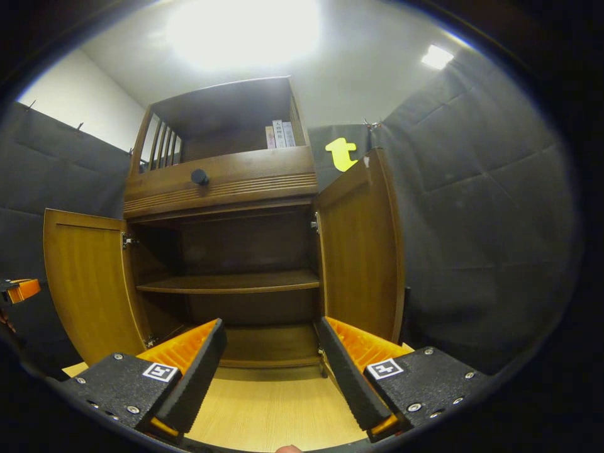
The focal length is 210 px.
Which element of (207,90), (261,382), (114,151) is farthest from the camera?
(114,151)

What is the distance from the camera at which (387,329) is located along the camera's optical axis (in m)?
0.20

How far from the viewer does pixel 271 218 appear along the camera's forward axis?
0.83m

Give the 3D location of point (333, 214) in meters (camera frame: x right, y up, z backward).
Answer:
(0.062, 0.026, -0.388)

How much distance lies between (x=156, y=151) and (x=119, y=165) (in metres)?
0.83

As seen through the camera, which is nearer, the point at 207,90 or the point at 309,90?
the point at 207,90

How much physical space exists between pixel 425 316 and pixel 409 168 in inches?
31.29

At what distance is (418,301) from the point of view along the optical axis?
75.1cm

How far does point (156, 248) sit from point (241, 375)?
23.49 inches

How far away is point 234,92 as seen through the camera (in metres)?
0.59

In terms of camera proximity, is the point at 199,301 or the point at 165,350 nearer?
the point at 165,350

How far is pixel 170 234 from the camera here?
0.70 meters

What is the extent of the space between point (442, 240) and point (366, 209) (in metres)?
0.67

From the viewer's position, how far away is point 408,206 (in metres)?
0.90

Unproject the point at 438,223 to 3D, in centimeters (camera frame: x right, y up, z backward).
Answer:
(59.0, 2.1, -71.9)

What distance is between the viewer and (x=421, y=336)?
672mm

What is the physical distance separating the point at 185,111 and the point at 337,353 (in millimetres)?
979

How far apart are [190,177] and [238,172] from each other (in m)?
0.12

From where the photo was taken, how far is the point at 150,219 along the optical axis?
438mm

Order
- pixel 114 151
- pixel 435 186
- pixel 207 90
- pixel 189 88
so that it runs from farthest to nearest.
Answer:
pixel 189 88
pixel 114 151
pixel 435 186
pixel 207 90

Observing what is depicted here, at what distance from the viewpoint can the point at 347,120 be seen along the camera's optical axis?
4.226 ft

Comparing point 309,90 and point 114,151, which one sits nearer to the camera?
point 114,151

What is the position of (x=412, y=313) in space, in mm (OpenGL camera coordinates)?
(537, -445, -765)
